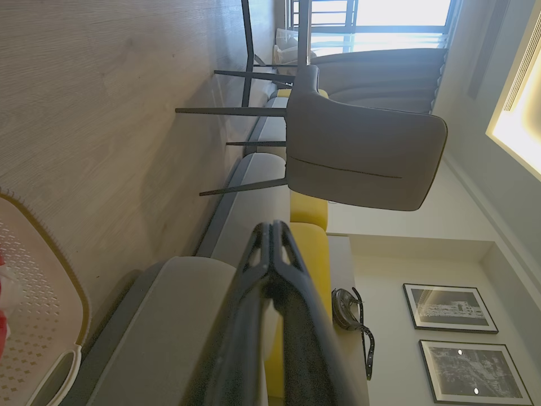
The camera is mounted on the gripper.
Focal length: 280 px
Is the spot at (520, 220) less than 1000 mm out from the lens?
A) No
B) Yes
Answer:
A
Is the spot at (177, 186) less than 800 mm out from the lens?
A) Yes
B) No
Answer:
B
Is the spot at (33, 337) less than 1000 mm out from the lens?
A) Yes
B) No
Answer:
A
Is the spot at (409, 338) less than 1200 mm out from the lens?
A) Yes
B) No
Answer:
B
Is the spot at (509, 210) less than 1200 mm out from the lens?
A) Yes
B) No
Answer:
B
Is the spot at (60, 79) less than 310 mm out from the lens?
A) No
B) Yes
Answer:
A
